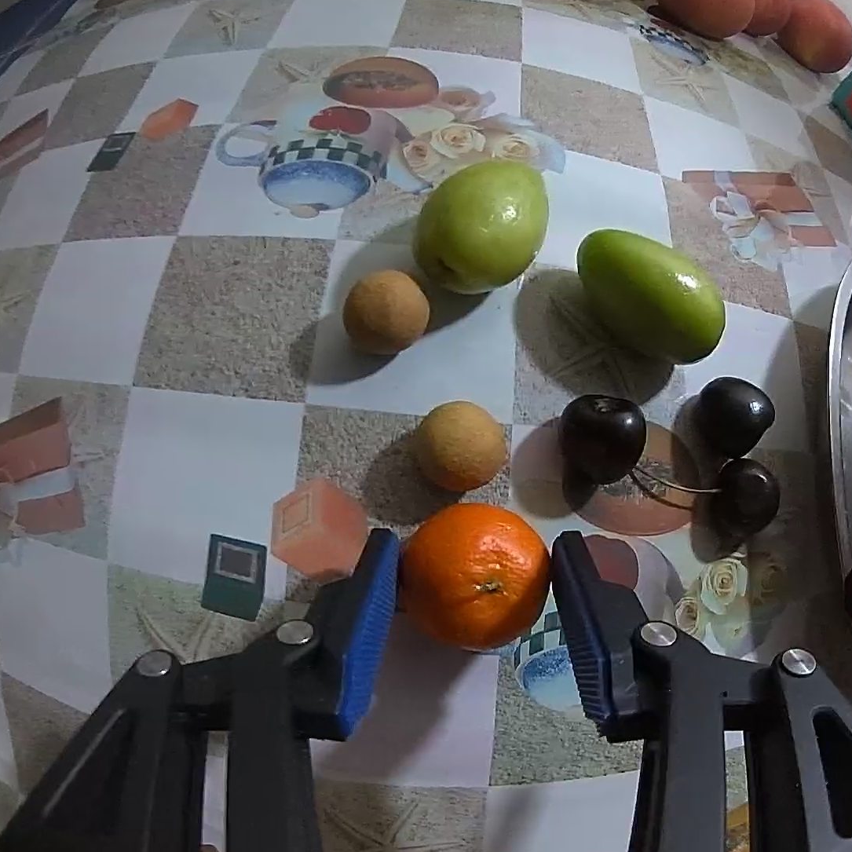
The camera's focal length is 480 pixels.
Q1. Work out whether the orange at pixel (x=472, y=565) or the green fruit at pixel (x=647, y=292) is the more distant one.
A1. green fruit

Q2. What would you say the width of the small tan round fruit at pixel (x=459, y=441) is in centimeters?
A2. 2.5

Q3. the depth at the small tan round fruit at pixel (x=459, y=441) in centimeters?
A3. 13.1

Q4. What's the as-the-crow-flies distance from the green fruit at pixel (x=647, y=292) to the small tan round fruit at pixel (x=459, y=441) in centimeters?
A4. 7.4

